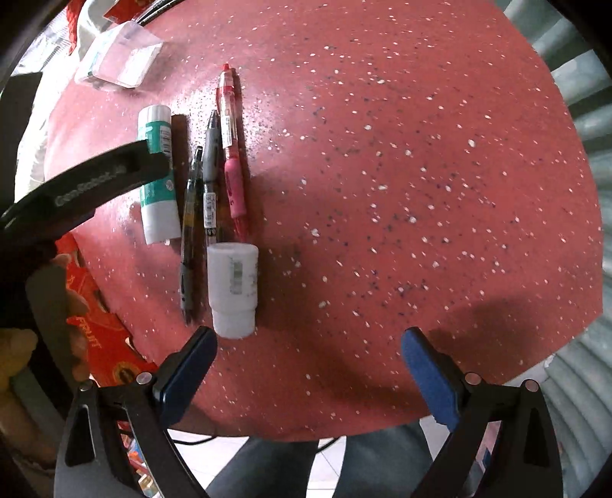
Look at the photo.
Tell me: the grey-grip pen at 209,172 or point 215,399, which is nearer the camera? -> grey-grip pen at 209,172
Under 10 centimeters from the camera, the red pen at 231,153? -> no
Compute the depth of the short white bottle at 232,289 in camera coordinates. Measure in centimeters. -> 14.7
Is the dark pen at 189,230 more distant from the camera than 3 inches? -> yes
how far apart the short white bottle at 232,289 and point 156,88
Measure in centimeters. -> 24.1
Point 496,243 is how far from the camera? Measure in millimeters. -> 142
